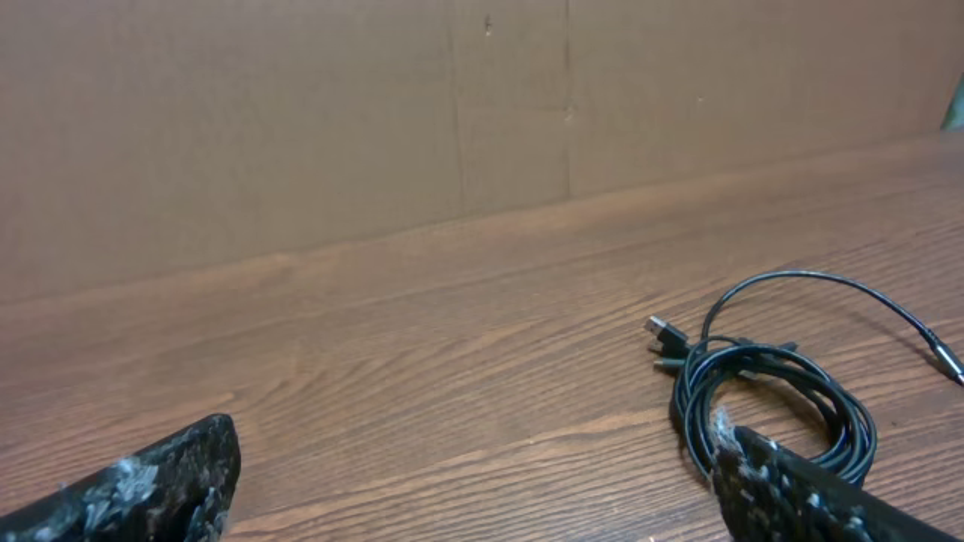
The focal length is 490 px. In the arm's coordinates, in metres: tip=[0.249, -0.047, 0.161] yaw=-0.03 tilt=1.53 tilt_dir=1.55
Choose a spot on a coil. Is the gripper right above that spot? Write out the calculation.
Coil: at (686, 405)
Where the gripper would land: below the picture
Gap right in the picture ≈ 0.115 m
Gap up in the picture ≈ 0.162 m
Picture right, in the arm's axes = (cos(yaw), sin(yaw)) = (cos(-0.03), sin(-0.03)) = (1.000, -0.030)
Picture up, in the arm's axes = (-sin(yaw), cos(yaw)) = (0.030, 1.000)
Move = gap right × picture right + gap up × picture up = 0.115 × (1.000, -0.030) + 0.162 × (0.030, 1.000) = (0.120, 0.159) m
Target = tip + move = (0.249, -0.047) + (0.120, 0.159) = (0.369, 0.112) m
Distance to move = √(0.120² + 0.159²) = 0.199 m
Lined up (within 0.02 m)? 0.199 ≥ 0.02, so no
